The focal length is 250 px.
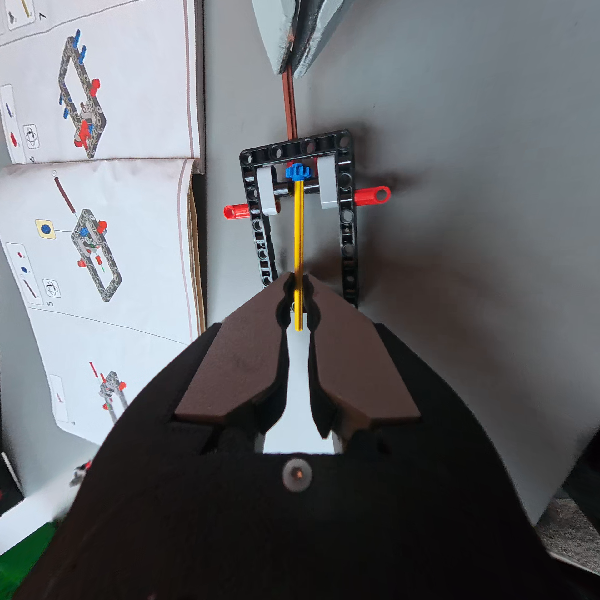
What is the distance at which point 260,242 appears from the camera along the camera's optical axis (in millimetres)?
142

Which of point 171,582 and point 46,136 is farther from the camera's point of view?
point 46,136

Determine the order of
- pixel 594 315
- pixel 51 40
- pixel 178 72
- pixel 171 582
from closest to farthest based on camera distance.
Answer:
pixel 171 582 → pixel 594 315 → pixel 178 72 → pixel 51 40

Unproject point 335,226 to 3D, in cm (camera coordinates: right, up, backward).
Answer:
(2.0, 4.2, -14.3)

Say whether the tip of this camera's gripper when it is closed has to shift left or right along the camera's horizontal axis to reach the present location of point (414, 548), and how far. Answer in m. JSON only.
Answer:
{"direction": "right", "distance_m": 0.019}

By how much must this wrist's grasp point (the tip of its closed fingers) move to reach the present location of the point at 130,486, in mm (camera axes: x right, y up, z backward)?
(-34, -53, 101)

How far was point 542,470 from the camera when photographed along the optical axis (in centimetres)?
13.3

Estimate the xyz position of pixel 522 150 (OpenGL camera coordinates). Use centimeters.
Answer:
(9.8, 6.6, -11.1)

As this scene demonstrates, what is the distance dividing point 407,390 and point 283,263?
10.7 cm

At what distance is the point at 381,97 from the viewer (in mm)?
124

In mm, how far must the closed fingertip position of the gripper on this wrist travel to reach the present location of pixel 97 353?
210

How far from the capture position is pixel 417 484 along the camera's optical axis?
0.049 metres

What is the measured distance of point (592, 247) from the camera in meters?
0.110

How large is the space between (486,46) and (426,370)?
140mm

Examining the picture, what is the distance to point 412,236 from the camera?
0.432ft

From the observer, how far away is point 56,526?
0.320m

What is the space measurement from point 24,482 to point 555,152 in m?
0.600

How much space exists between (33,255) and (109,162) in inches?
4.62

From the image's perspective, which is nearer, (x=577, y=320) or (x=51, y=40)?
(x=577, y=320)

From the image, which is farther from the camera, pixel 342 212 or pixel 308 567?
pixel 342 212

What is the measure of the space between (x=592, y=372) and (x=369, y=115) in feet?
0.538

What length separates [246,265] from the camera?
166 millimetres

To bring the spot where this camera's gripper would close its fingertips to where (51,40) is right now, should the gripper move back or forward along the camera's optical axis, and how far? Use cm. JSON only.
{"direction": "forward", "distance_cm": 2.2}

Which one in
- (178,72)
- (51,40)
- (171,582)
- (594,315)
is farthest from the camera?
(51,40)

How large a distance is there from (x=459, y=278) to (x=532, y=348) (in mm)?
49

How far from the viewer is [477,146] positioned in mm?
116

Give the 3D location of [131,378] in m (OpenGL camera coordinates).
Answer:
(-0.149, -0.069, -0.222)
